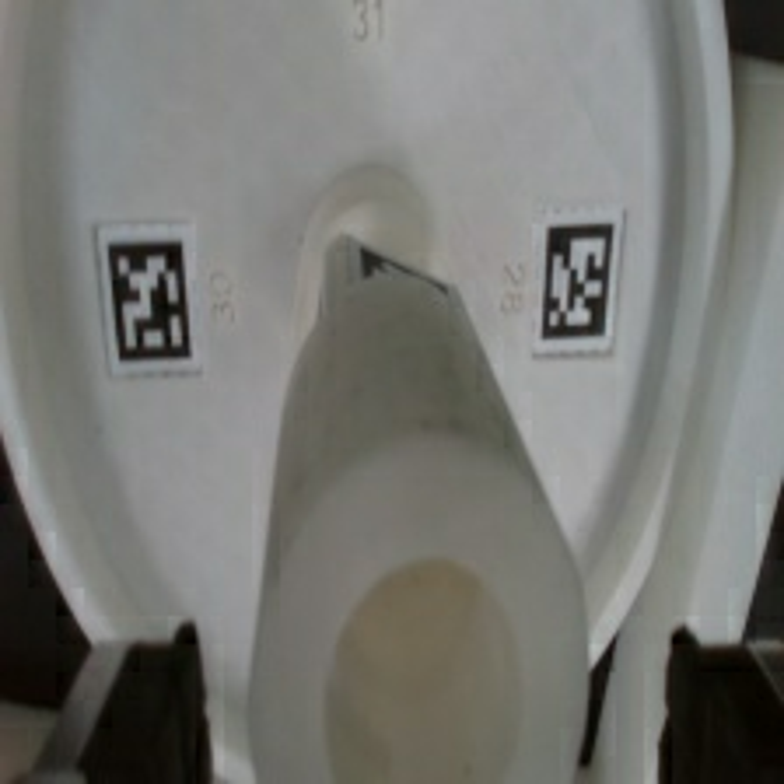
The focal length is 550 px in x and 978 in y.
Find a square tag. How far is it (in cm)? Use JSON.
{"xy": [148, 271], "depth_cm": 15.5}
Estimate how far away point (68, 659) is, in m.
0.18
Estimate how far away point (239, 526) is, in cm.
17.5
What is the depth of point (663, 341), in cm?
16.9
